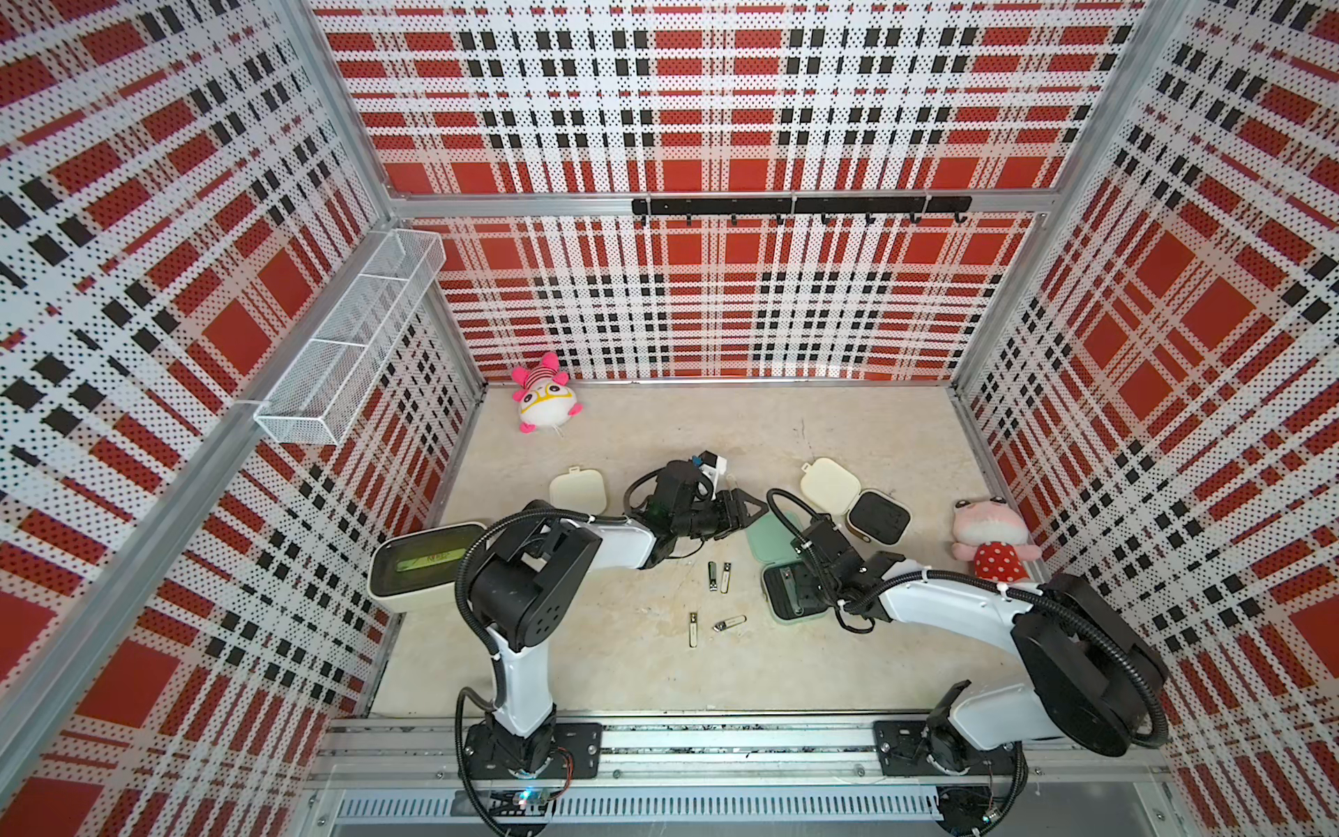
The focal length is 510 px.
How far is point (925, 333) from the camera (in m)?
1.178
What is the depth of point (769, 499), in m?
0.772
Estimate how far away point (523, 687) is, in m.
0.583
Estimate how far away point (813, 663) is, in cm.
84.3
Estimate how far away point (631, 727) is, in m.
0.784
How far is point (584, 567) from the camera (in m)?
0.530
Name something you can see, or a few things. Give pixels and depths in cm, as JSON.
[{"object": "pink white owl plush", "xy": [545, 397], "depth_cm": 110.4}, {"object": "white wire mesh shelf", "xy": [318, 397], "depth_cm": 69.8}, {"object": "silver clipper", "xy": [727, 623], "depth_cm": 86.5}, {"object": "pink frog plush red dress", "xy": [991, 535], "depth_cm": 91.9}, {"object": "aluminium base rail", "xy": [696, 773], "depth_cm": 74.2}]
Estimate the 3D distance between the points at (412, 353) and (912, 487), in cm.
104.9
